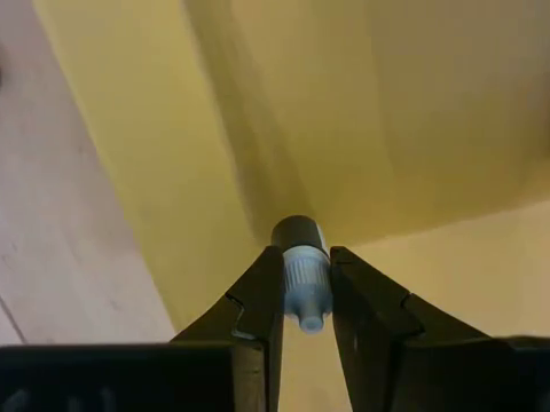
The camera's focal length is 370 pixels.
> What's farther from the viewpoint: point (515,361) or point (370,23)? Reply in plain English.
Between point (515,361) and point (370,23), the one lying at greater depth is point (370,23).
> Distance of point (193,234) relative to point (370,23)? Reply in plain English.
The actual distance between point (370,23) and point (193,234) is close to 9.9 centimetres.
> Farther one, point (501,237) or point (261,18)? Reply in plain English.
Of point (501,237) and point (261,18), the one farther from the camera is point (501,237).
